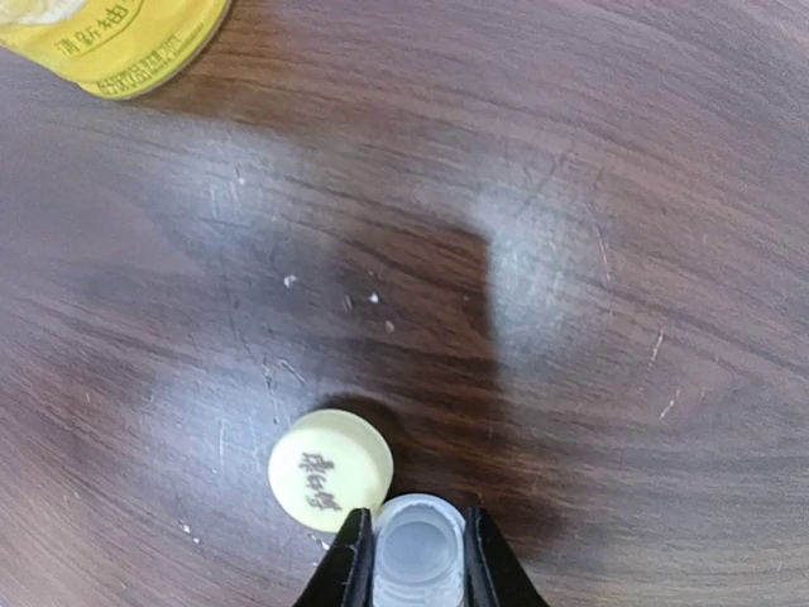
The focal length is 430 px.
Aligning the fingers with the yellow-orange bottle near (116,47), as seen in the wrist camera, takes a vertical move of 11.5 cm up.
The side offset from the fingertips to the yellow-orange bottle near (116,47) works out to 7.6 cm left.
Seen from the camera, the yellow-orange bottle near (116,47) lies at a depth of 7.8 cm.
